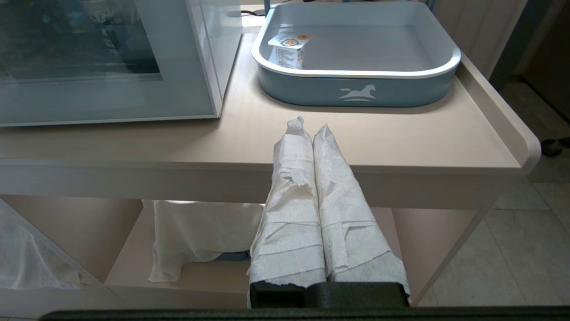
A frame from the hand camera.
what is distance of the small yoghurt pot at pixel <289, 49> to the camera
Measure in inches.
It's 18.8 in away.
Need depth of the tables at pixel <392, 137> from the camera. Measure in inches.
The tables at pixel <392, 137> sits about 16.2 in away.
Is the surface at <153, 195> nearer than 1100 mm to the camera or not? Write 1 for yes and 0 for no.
1
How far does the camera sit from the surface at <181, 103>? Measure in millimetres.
Depth: 419 mm.
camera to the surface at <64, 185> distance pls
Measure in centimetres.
Estimated at 46.1 cm.
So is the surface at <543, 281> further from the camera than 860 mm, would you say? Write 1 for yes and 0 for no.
1
